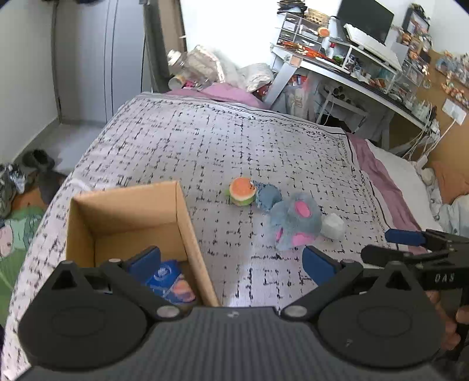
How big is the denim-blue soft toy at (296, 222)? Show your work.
Physical size ≈ 7.6 cm
Endpoints: (291, 196), (301, 245)
Size in pixels = √((301 - 291)² + (245 - 196)²) = 50 px
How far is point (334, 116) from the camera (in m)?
1.190
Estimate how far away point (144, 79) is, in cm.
109.3
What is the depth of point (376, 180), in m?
0.594
